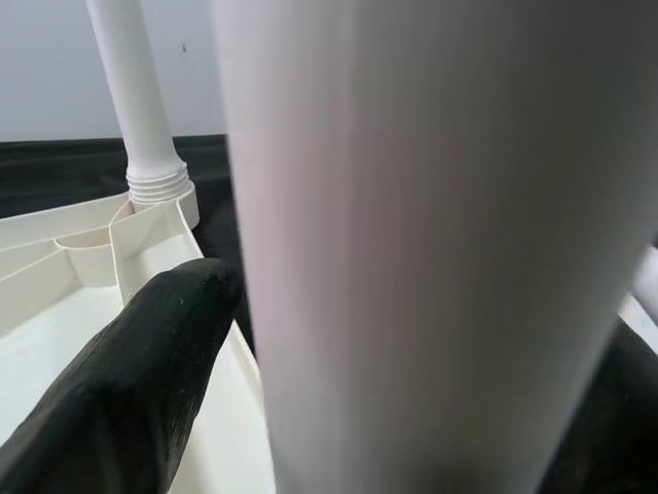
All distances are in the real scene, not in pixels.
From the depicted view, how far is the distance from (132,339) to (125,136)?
13.40 inches

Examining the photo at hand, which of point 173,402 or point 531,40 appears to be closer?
point 531,40

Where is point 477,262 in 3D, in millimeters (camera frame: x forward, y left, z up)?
(52, -19, -3)

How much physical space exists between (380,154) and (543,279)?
0.028 meters

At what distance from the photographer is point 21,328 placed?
0.304m

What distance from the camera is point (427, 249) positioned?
52 millimetres

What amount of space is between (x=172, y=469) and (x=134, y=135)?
0.340 m

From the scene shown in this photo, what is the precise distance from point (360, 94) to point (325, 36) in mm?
16

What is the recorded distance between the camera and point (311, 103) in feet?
0.160

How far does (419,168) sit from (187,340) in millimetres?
45

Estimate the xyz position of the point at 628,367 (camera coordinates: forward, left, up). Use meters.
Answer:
(0.060, -0.043, -0.018)

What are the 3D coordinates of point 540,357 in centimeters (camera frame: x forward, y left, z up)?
(6.0, -3.1, -1.7)

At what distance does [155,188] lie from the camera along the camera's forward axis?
0.359 metres

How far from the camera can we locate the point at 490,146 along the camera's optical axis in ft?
0.151

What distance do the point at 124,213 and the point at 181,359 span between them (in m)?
0.337

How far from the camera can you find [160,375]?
61 mm

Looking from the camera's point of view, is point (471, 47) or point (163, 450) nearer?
point (471, 47)

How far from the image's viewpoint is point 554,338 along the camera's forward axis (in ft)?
0.198

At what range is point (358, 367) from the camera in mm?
61

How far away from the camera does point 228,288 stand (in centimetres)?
8.4
